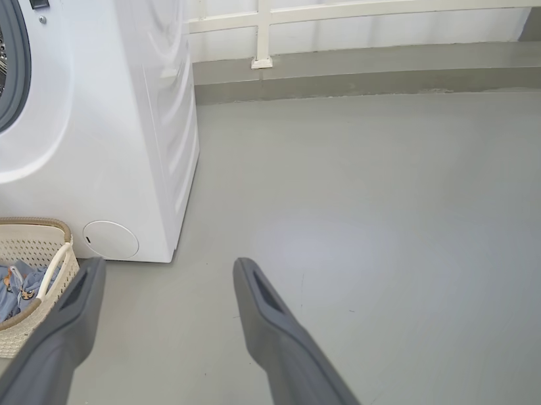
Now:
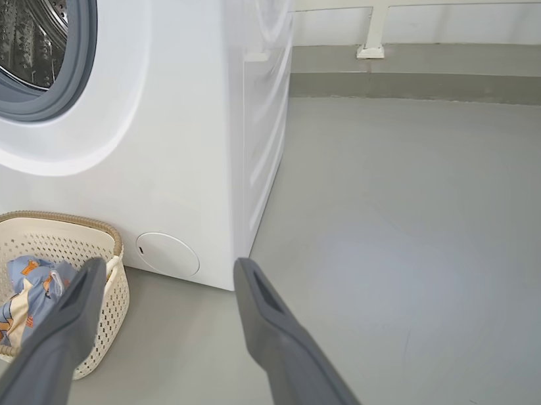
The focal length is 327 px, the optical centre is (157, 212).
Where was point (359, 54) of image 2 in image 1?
[252, 65]
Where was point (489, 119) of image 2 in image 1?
[355, 108]
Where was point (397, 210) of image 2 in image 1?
[289, 184]
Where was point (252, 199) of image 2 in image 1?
[173, 186]
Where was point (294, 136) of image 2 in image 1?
[208, 137]
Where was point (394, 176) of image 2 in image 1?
[286, 159]
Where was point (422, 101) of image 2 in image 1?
[306, 99]
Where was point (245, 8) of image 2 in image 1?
[140, 40]
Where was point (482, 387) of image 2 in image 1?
[353, 298]
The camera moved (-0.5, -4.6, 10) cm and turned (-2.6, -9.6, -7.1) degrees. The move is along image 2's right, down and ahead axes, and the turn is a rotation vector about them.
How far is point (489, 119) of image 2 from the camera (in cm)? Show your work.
In image 1: (355, 108)
Lens distortion: too large to triangulate
Depth by eye ≈ 72.3 cm
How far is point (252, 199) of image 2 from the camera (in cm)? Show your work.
In image 1: (173, 186)
Lens distortion: small
Without the rotation = (173, 186) rotated by (2.6, 9.6, 7.1) degrees = (233, 176)
Parallax in y = 176 − 199 = -23 px
Pixels from centre = 176 − 212 = -36 px
Depth = (focal length × move down − pixels from centre × move ahead) / parallax = (327 × (-4.6) − (-36) × 10) / (-23) = (-1504.2 − (-360)) / (-23) = -1144.2 / (-23) = 49.7 cm
